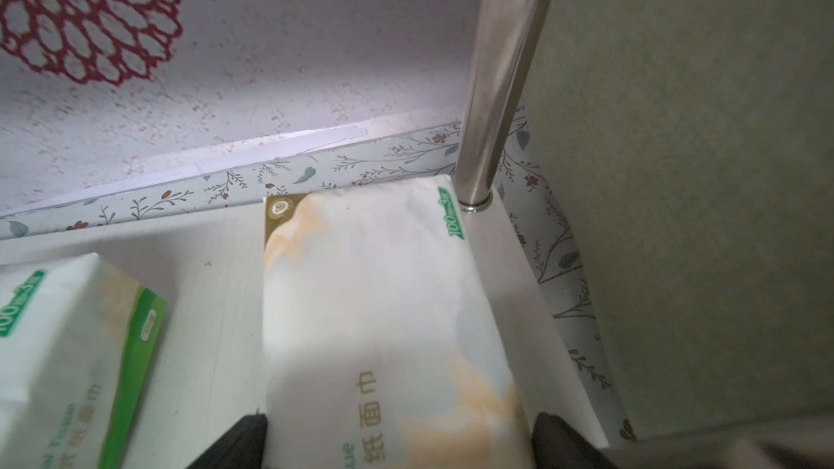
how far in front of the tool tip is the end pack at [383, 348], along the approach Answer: 16mm
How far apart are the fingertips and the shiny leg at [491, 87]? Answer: 146mm
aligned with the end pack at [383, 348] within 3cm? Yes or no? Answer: Yes
